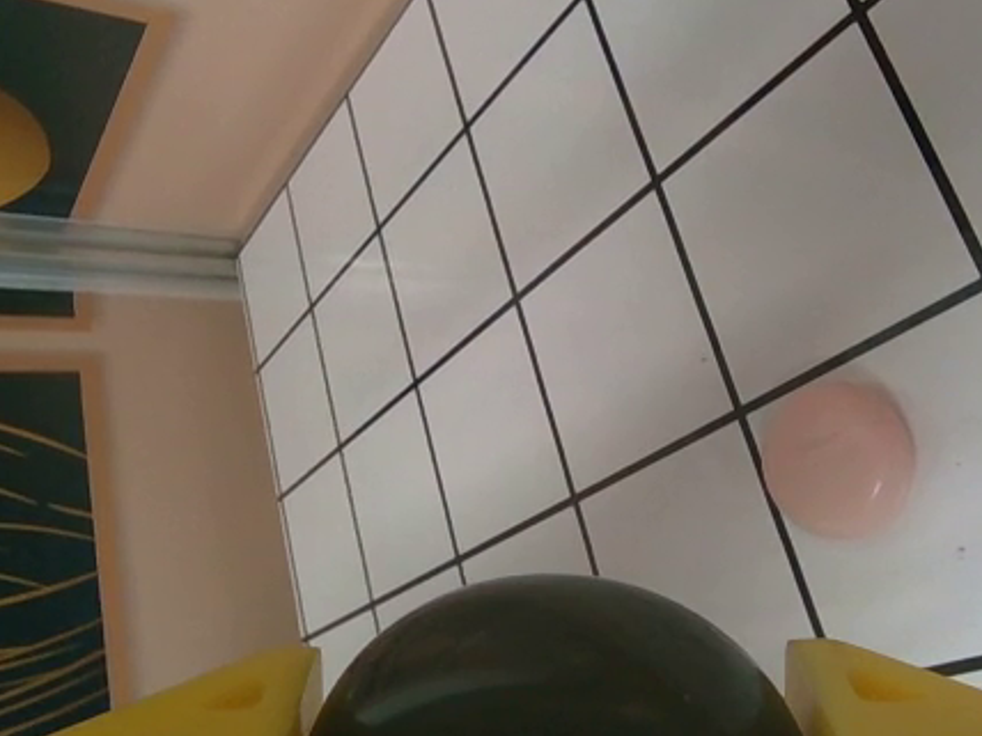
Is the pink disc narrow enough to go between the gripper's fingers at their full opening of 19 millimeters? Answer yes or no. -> no
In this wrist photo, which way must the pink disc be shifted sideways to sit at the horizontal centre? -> left
